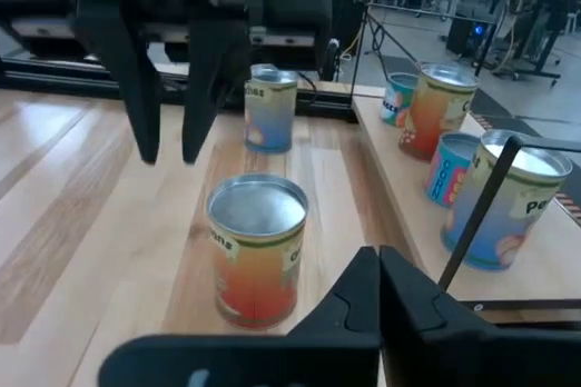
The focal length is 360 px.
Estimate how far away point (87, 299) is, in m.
0.277
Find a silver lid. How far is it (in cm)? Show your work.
Position in the image: (257, 205)
Edge pixels: (208, 204), (306, 204)
Size in the image = 306 - 208 = 98 px
True size ≈ 6.5 cm
Depth = focal length × true size / size in the image = 360 × 6.5 / 98 = 23.9 cm
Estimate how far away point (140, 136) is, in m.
0.205
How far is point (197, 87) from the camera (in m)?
0.202
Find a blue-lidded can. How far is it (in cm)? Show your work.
Position in the image: (458, 145)
Edge pixels: (434, 200), (462, 134)
Size in the image = √((462 - 434)² + (200 - 134)²) = 72 px
True size ≈ 7.5 cm
Depth = focal length × true size / size in the image = 360 × 7.5 / 72 = 37.5 cm
